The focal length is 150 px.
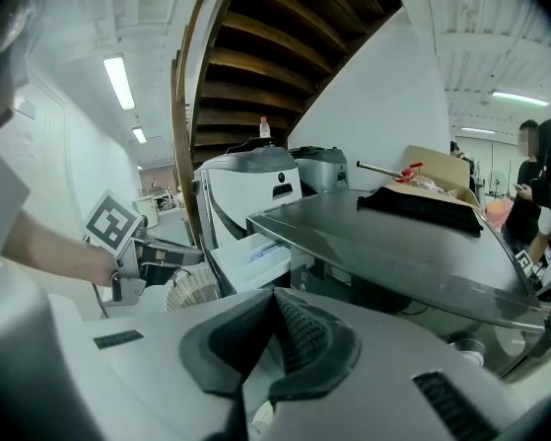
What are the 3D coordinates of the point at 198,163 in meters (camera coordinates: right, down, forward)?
(-0.902, -0.664, 1.566)

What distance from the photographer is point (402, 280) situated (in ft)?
0.439

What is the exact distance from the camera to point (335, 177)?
1139 mm

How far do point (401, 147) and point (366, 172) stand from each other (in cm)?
41.1

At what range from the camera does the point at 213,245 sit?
2.932ft

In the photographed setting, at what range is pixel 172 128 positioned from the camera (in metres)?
1.183

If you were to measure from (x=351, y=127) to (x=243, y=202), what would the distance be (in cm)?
135.2

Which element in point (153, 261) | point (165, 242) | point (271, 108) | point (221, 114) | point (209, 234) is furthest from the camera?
point (271, 108)

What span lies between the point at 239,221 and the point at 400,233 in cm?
63.4

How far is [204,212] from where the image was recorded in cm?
91.5

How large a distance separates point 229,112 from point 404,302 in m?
1.692

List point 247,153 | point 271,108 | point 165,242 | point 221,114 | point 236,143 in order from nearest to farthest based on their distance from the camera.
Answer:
point 165,242, point 247,153, point 221,114, point 271,108, point 236,143

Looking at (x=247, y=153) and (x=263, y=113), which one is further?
(x=263, y=113)

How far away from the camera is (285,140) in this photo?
187.7 centimetres

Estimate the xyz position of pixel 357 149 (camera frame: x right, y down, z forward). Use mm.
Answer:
(818, -707, 1288)

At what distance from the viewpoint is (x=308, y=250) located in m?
0.226

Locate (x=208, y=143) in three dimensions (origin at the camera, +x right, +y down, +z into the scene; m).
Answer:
(-0.707, -0.803, 1.382)

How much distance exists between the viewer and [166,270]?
0.223 meters

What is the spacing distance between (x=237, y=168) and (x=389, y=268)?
656 mm

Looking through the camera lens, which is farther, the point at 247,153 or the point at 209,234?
the point at 209,234

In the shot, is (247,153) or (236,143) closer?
(247,153)

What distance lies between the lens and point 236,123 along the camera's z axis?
1.305 meters

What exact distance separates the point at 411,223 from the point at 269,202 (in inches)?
22.93
